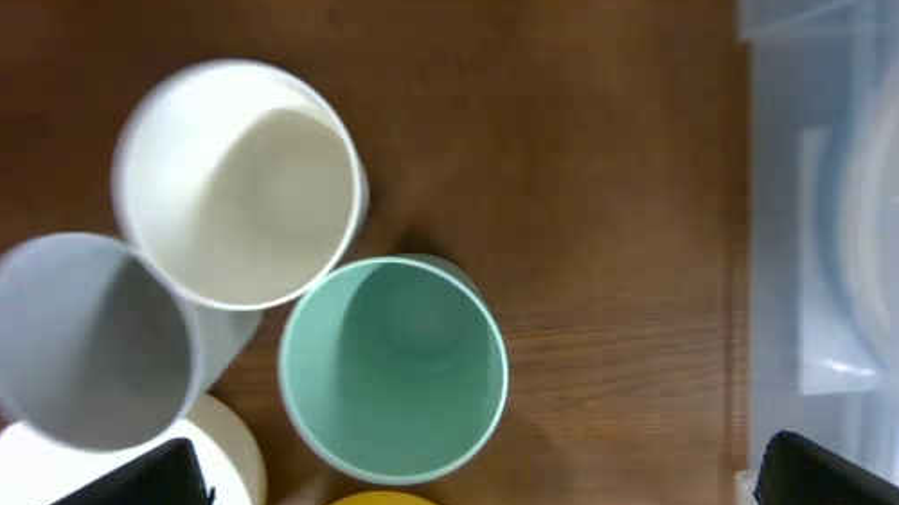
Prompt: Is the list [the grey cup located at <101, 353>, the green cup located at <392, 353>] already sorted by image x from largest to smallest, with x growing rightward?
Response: no

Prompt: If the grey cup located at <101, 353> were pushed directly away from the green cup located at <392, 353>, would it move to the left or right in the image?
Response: left

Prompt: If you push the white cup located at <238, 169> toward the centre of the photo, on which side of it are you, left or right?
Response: left

